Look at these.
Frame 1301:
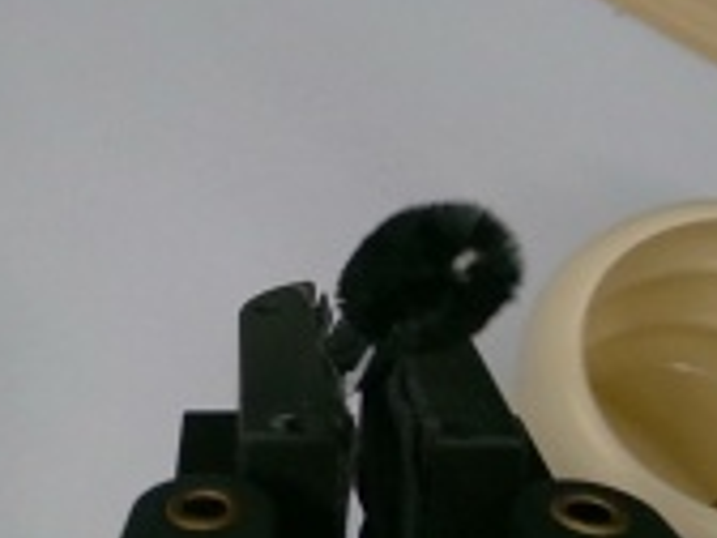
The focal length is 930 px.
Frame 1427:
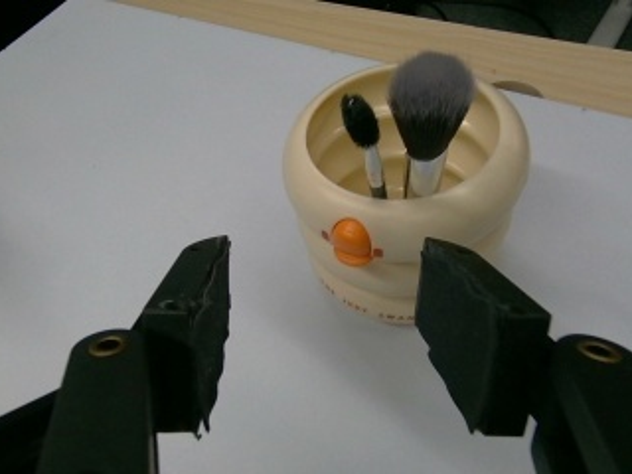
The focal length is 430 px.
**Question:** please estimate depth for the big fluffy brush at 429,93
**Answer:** 116 millimeters

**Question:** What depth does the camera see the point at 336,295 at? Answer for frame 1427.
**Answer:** 228 millimeters

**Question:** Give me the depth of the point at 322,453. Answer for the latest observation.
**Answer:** 206 millimeters

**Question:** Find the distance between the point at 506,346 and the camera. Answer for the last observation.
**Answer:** 72 millimeters

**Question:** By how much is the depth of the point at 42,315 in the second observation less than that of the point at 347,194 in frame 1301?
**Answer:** 96 millimeters

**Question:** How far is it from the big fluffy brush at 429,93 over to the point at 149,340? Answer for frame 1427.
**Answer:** 92 millimeters

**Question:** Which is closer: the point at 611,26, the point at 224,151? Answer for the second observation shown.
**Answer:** the point at 224,151

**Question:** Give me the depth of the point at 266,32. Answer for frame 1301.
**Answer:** 426 millimeters

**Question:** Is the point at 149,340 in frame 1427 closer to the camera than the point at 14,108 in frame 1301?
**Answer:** yes

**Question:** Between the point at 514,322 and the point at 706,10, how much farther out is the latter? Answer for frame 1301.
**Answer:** 101 millimeters

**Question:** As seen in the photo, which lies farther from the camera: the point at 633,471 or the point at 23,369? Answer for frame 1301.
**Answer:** the point at 23,369

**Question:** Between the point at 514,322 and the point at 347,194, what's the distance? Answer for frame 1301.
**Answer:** 85 millimeters

